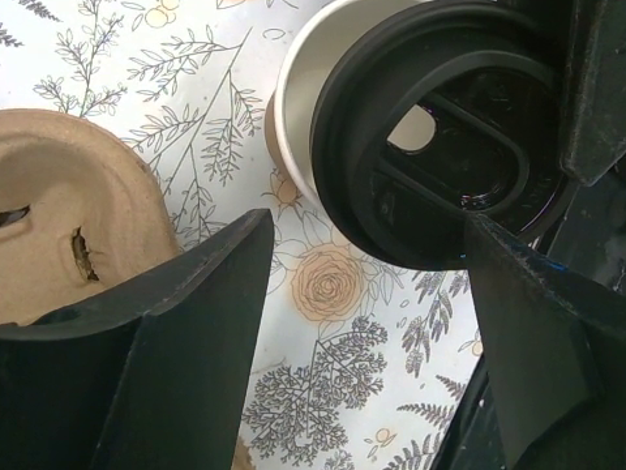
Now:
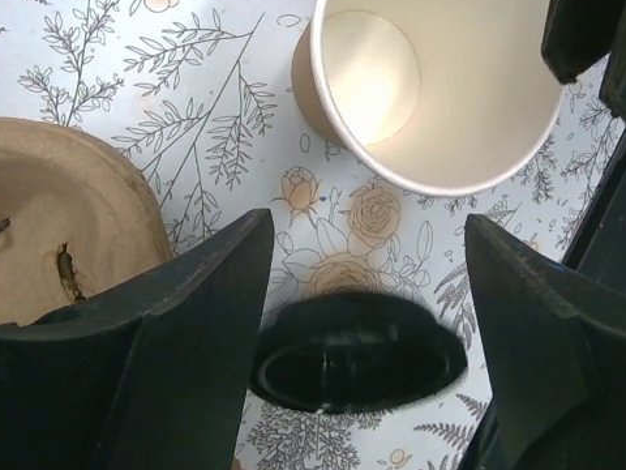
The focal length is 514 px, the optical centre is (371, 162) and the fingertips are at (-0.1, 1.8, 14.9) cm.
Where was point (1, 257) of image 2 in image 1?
[23, 240]
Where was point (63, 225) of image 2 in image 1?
[77, 211]
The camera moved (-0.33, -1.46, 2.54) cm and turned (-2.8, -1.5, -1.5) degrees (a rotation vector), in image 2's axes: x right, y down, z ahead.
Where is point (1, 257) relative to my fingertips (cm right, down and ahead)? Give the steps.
In image 1: (23, 240)
Lens distortion: small
Without the rotation = (23, 240) rotated by (2.8, 1.5, 1.5) degrees = (43, 205)
Shift in y = 205 − 257 = -52 px
Pixels from centre = 205 − 162 = 43 px
Depth = (focal length × move down − pixels from centre × move ahead) ÷ shift = (514 × (-1.46) − 43 × 2.54) ÷ (-52) = (-750.44 − 109.22) ÷ (-52) = -859.66 ÷ (-52) = 16.5 cm
Right of the camera ≈ -12.1 cm
Down from the camera ≈ 3.1 cm
From the fingertips = (right, down, depth) − fingertips = (-12.1, 3.1, 16.5) − (-0.1, 1.8, 14.9) = (-12.0, 1.3, 1.6) cm
Between the fingers? no
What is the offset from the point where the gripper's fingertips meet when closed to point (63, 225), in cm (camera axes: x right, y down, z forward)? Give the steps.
In image 1: (77, 211)
Lens distortion: small
Without the rotation = (77, 211) rotated by (2.8, 1.5, 1.5) degrees = (95, 178)
Shift in y = 178 − 225 = -47 px
Pixels from centre = 178 − 162 = 16 px
Depth = (focal length × move down − pixels from centre × move ahead) ÷ shift = (514 × (-1.46) − 16 × 2.54) ÷ (-47) = (-750.44 − 40.64) ÷ (-47) = -791.08 ÷ (-47) = 16.8 cm
Right of the camera = (x − centre x) × depth ÷ focal length = (63 − 371) × 16.8 ÷ 514 = -10.1 cm
Down from the camera = (y − centre y) × depth ÷ focal length = (225 − 162) × 16.8 ÷ 514 = 2.1 cm
From the fingertips = (right, down, depth) − fingertips = (-10.1, 2.1, 16.8) − (-0.1, 1.8, 14.9) = (-10.0, 0.3, 1.9) cm
Between the fingers? no
